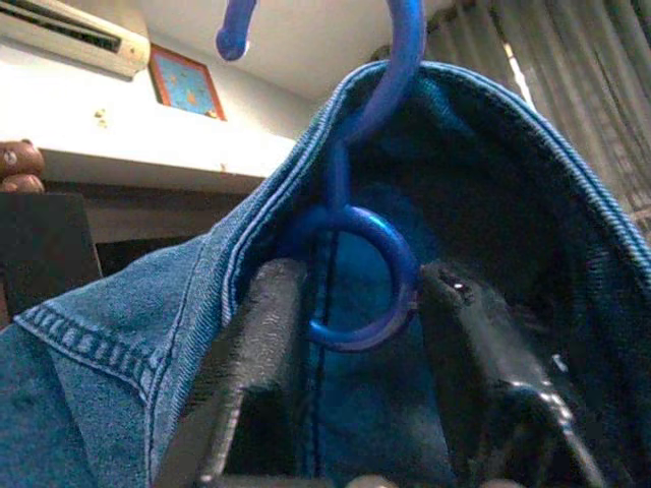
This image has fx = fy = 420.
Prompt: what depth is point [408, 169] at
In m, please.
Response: It's 0.123 metres away.

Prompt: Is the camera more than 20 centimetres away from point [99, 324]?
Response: no

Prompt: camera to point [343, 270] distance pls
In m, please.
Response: Somewhere near 0.124 metres.

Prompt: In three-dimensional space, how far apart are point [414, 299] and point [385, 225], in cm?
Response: The distance is about 1.9 centimetres.

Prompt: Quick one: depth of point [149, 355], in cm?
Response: 11.9 centimetres from the camera.

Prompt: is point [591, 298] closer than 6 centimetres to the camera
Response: no

